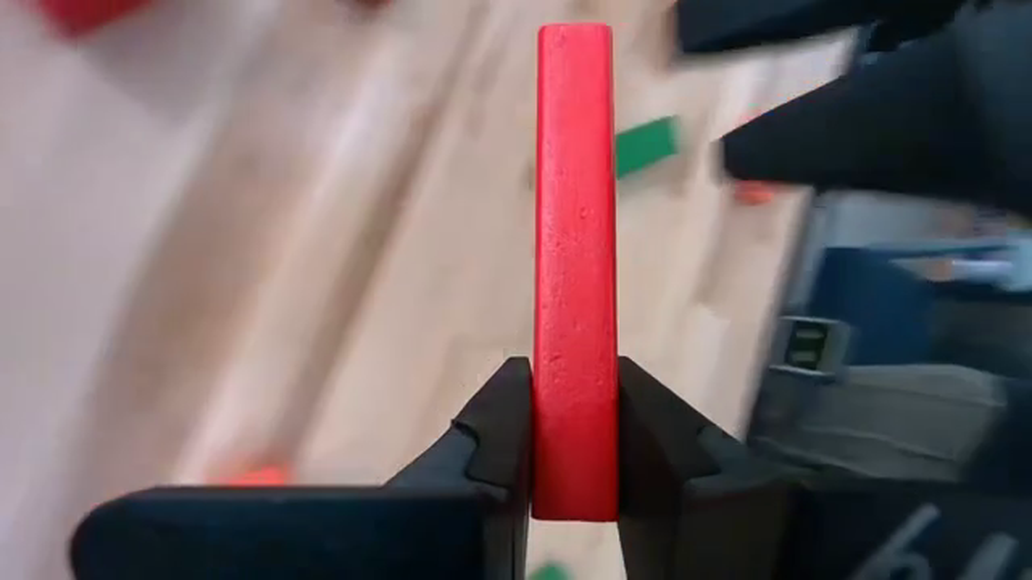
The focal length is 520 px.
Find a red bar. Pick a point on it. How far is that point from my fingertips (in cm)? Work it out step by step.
Where the fingertips would meet: pixel (567, 386), depth ≈ 11.0 cm
Red bar: pixel (574, 298), depth ≈ 9.4 cm
Forward = object depth - fingertip depth = 9.4 - 11.0 = -1.6 cm
Right of the fingertips ≈ 0.0 cm
Down from the fingertips ≈ -1.8 cm
Distance = √(forward² + right² + down²) = √((-1.6)² + 0.0² + (-1.8)²) = 2.4 cm
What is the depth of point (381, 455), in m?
0.251
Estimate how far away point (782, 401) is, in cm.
41.5
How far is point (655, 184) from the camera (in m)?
0.340
